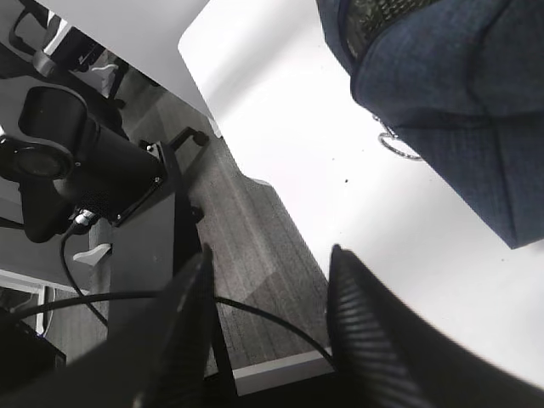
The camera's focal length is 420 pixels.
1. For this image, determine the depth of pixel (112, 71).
327 cm
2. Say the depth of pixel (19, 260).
211 cm
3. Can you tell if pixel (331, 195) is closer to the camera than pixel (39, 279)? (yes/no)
Yes
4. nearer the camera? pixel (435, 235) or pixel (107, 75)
Pixel (435, 235)
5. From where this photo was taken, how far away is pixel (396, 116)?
18 cm
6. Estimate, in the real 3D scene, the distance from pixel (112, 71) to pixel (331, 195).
330 cm
